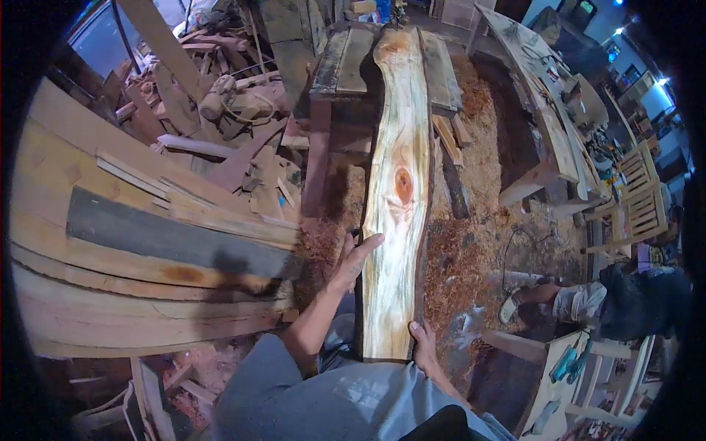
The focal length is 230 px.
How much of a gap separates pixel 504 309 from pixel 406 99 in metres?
1.591

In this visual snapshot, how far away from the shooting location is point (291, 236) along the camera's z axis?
4.611 feet

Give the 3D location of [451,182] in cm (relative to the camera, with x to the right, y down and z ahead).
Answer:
(69.4, -31.3, 151.3)

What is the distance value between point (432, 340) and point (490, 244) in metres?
1.339

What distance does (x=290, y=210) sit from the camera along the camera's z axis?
1472mm

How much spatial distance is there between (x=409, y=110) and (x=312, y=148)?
80.7cm

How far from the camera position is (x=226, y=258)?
89.3 cm

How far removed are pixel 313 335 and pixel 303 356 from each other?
5.1 cm

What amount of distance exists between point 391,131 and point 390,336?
485 millimetres

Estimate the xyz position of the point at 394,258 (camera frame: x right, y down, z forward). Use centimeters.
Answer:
(8.3, 7.0, 47.0)

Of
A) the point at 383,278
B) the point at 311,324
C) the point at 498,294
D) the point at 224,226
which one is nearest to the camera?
the point at 311,324

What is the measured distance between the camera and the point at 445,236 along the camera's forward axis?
4.856 feet

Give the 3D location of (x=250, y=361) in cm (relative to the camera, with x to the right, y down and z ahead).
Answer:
(-17.7, 23.1, 30.1)

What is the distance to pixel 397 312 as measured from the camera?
1.471 feet

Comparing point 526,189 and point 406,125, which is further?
point 526,189

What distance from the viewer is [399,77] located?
1.892 feet

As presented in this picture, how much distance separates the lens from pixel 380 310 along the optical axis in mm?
449

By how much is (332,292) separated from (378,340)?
14.7cm

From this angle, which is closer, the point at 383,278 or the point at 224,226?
the point at 383,278

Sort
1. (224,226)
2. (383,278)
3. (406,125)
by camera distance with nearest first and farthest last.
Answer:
(383,278), (406,125), (224,226)

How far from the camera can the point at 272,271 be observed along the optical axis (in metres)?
1.114

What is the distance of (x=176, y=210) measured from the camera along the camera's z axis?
711 millimetres

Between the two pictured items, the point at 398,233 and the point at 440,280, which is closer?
the point at 398,233
